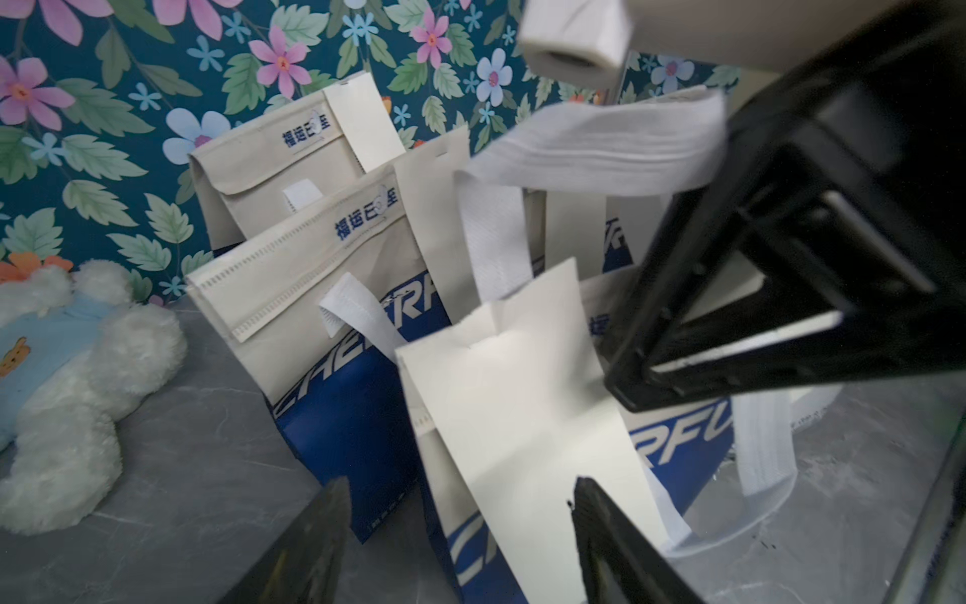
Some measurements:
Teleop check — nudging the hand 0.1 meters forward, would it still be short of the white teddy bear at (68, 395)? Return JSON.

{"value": true}

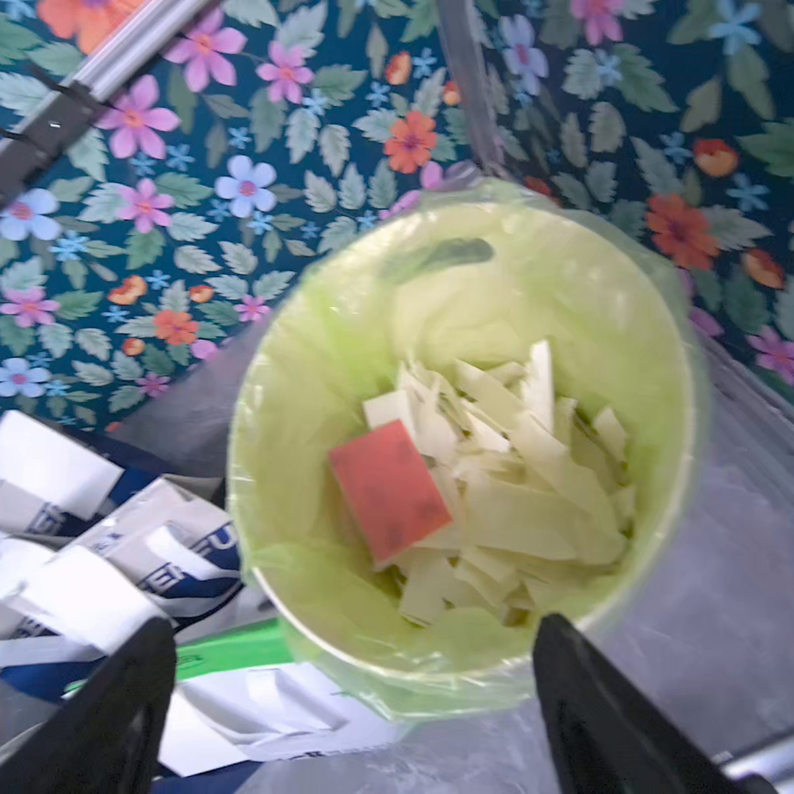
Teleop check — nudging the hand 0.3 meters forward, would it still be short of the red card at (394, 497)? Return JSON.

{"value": false}

